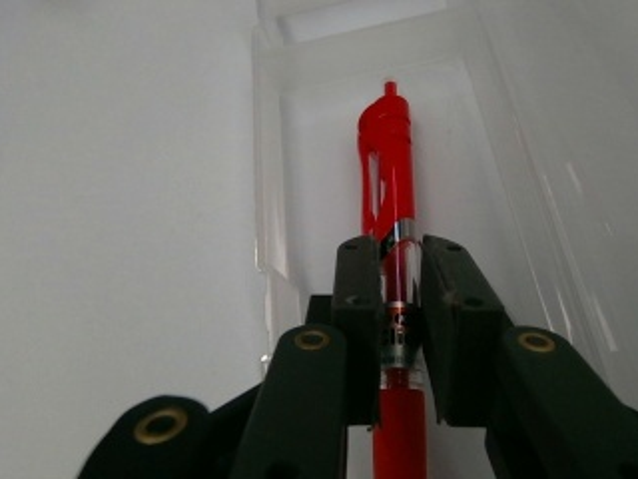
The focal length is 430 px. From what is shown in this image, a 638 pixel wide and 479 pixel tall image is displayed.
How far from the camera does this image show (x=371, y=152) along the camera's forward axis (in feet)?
0.370

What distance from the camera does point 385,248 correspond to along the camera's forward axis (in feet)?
0.310

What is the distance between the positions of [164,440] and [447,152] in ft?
0.364

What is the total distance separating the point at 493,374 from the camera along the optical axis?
0.068m

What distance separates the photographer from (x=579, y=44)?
0.451 ft

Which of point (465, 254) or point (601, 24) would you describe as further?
point (601, 24)

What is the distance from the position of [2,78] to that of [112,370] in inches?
5.91

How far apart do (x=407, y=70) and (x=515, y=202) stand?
0.062 meters

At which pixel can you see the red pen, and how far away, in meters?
(391, 240), 0.094 meters

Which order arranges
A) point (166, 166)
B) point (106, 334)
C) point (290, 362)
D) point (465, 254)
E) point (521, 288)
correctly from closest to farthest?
1. point (290, 362)
2. point (465, 254)
3. point (521, 288)
4. point (106, 334)
5. point (166, 166)

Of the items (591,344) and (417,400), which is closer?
(417,400)

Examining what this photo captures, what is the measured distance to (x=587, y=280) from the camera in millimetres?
108

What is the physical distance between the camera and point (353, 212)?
0.133 metres

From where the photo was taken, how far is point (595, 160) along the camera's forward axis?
0.395 feet

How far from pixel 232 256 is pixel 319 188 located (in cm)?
3.5

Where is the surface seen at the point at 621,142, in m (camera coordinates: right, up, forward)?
(0.089, 0.029, 0.120)

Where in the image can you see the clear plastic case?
(272, 230)

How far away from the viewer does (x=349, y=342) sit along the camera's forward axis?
0.072 m

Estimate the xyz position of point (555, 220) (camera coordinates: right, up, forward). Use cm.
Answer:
(6.6, 0.5, 11.6)
